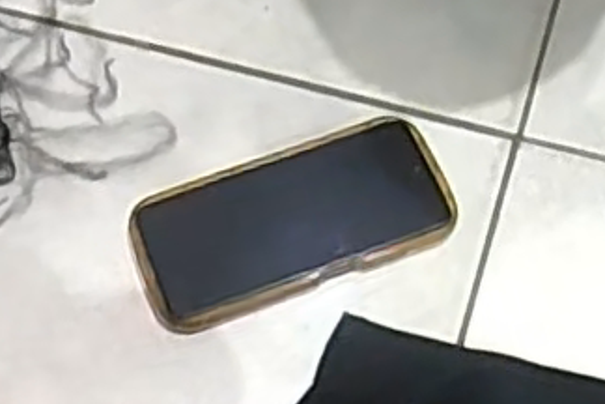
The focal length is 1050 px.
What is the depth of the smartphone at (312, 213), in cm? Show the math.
Edge pixels: (140, 277), (440, 167)
True size parallel to the image plane ≈ 17.3 cm
Size in the image = √((440 - 140)² + (277 - 167)²) = 320 px
Distance from the camera = focal length · true size / size in the image = 1050 · 17.3 / 320 = 56.8 cm
